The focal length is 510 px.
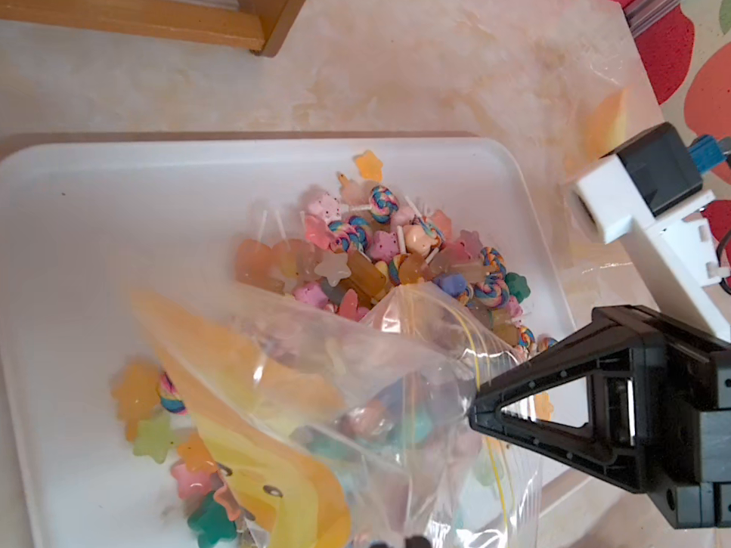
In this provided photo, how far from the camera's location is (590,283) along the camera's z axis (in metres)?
0.469

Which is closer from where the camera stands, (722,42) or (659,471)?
(659,471)

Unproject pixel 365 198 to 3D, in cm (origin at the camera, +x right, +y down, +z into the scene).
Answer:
(0.1, -4.9, 35.5)

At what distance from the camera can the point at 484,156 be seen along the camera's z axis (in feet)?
1.427

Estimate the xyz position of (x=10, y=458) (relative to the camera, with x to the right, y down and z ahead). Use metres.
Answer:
(-0.151, 0.074, 0.224)

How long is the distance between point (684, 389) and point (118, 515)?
0.819 feet

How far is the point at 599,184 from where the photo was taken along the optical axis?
0.667ft

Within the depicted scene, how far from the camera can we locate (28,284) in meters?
0.244

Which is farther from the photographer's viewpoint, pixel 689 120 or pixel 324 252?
pixel 689 120

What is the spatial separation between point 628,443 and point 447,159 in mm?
257

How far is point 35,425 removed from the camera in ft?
0.755

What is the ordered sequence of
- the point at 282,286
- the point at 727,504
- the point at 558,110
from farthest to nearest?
the point at 558,110
the point at 282,286
the point at 727,504

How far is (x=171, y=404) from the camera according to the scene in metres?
0.254

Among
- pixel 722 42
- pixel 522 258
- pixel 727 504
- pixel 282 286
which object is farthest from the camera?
pixel 722 42

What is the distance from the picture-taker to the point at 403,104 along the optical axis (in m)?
0.412

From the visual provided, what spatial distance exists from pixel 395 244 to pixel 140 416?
172mm

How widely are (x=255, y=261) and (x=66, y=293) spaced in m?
0.094

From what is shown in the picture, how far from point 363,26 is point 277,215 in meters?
0.190

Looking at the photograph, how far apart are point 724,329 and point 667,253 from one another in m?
0.036

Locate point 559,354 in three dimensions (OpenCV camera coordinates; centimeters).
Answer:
(8.9, 3.4, 22.7)

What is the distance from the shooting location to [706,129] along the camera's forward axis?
681 mm

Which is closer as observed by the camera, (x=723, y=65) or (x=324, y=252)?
(x=324, y=252)

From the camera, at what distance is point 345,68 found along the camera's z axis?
0.391 m
